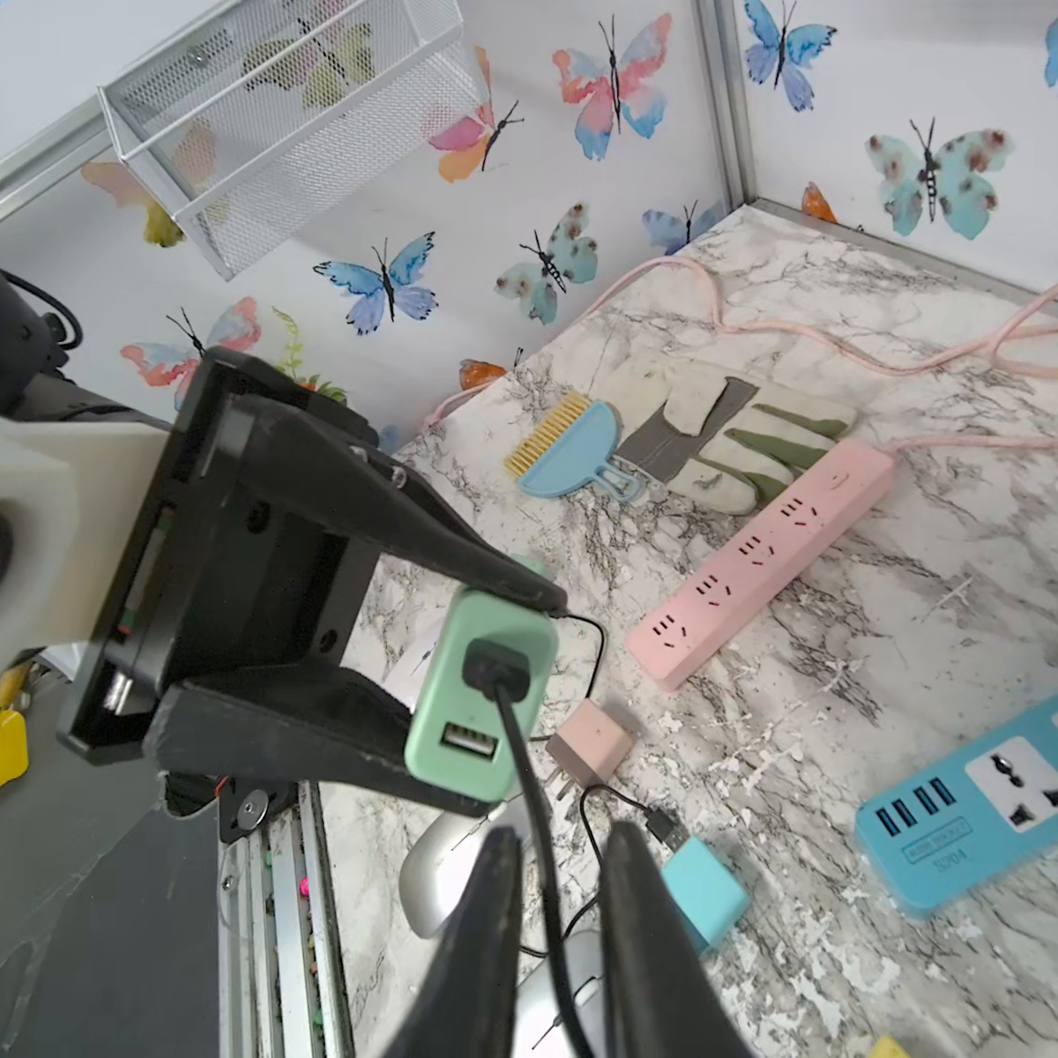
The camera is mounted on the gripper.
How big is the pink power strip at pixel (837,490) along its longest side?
Taking its longest dimension, the pink power strip at pixel (837,490) measures about 0.227 metres.
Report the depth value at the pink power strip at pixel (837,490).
Looking through the camera, the pink power strip at pixel (837,490) is about 0.428 metres away.
